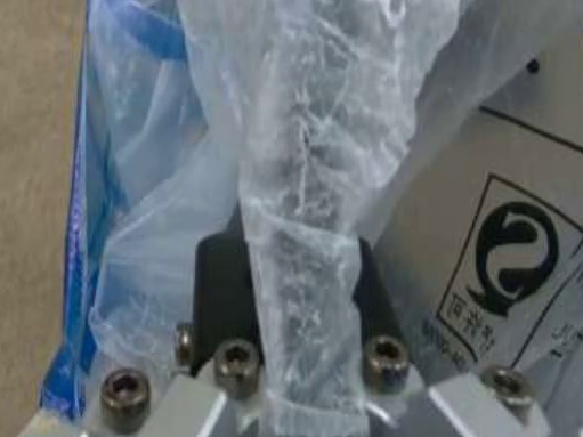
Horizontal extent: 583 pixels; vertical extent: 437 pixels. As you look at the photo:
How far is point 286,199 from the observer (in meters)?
0.103

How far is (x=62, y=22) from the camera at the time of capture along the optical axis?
19.59 inches

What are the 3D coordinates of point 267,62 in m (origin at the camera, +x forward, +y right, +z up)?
(0.108, -0.005, 0.023)

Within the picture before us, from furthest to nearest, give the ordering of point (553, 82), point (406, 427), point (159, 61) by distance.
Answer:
point (553, 82)
point (159, 61)
point (406, 427)

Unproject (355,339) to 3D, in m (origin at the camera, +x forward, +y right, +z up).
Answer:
(0.104, 0.011, -0.017)

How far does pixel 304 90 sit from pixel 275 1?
0.049 ft

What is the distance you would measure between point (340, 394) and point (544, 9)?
15.0cm

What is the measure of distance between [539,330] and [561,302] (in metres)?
0.012

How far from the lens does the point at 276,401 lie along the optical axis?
0.095m

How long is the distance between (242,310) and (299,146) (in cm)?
2.7

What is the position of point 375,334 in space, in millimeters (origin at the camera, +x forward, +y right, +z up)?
(110, 16, -17)

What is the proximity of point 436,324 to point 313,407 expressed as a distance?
168 millimetres

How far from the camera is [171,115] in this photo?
17.1 cm

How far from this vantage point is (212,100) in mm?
148

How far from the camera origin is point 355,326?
0.105 meters

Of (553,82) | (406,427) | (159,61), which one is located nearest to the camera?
(406,427)

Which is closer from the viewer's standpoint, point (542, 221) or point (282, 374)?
point (282, 374)

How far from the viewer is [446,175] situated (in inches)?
9.26

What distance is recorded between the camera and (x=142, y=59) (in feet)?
0.562

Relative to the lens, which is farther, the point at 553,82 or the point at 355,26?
the point at 553,82

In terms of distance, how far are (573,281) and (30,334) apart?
0.359 metres

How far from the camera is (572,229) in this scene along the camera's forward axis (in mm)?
218

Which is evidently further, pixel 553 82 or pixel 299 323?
pixel 553 82
